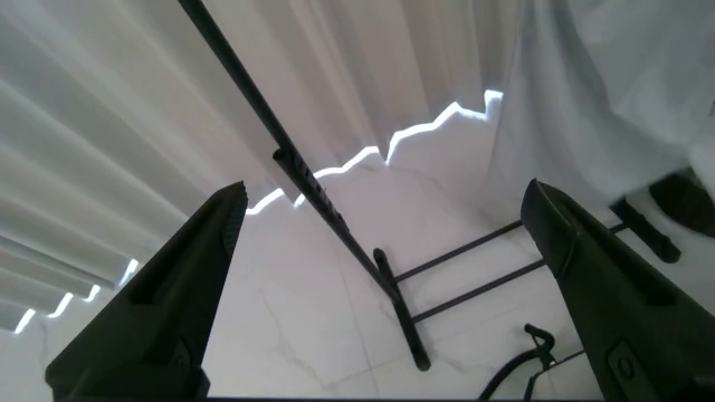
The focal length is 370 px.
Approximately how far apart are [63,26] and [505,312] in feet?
4.46

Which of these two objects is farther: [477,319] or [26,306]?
[26,306]

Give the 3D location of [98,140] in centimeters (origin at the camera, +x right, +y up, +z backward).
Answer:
(-78.5, 19.4, -111.8)

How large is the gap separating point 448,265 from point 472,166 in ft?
1.28

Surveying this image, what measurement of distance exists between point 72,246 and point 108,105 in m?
0.66

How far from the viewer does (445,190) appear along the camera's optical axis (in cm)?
130.7

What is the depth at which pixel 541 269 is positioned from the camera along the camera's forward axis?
105.5 cm

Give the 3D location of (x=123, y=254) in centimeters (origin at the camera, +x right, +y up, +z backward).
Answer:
(-94.3, -21.0, -148.8)

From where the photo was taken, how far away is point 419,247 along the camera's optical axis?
1223 millimetres

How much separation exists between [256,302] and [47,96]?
2.851ft

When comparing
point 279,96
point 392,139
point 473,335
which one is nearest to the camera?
point 473,335

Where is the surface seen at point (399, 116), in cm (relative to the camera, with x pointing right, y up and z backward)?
(18.0, 33.9, -143.4)

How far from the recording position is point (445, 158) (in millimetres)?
1378

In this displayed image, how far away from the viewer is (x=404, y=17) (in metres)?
1.12

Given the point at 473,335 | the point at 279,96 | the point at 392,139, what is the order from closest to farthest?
the point at 473,335 → the point at 279,96 → the point at 392,139

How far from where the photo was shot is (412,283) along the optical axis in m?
1.17

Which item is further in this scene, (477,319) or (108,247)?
(108,247)

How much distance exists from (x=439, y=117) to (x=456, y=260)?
608mm

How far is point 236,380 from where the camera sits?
1.17 metres

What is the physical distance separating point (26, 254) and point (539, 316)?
5.742 ft

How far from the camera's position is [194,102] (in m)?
1.11

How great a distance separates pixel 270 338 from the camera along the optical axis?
1212 millimetres
